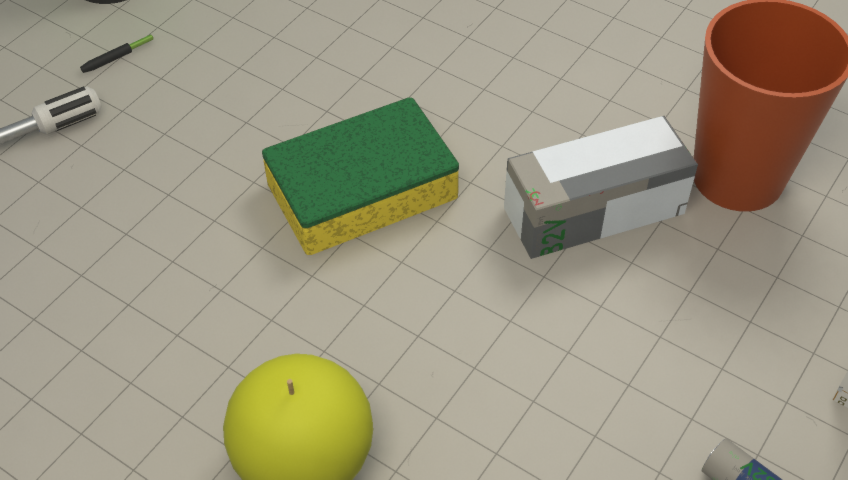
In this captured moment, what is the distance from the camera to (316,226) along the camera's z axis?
643 millimetres

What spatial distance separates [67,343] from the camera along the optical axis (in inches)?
24.59

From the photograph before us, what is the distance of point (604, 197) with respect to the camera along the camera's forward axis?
0.636 metres

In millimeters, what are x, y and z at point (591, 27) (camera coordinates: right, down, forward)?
(117, -149, 785)

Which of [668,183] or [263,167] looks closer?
[668,183]

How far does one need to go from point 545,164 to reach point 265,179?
178mm

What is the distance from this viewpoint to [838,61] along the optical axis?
24.49 inches

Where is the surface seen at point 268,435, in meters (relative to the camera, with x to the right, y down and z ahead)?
(-0.072, 0.090, 0.518)

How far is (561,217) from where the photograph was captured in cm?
63.6

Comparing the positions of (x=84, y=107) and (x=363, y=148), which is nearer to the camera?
(x=363, y=148)

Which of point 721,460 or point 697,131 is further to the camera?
point 697,131

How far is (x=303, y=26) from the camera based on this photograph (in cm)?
78.9

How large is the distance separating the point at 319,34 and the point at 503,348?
0.938ft

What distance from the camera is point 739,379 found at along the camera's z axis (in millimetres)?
606

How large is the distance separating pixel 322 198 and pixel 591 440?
0.204 meters

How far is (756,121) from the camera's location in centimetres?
60.9

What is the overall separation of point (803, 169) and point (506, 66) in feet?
0.672
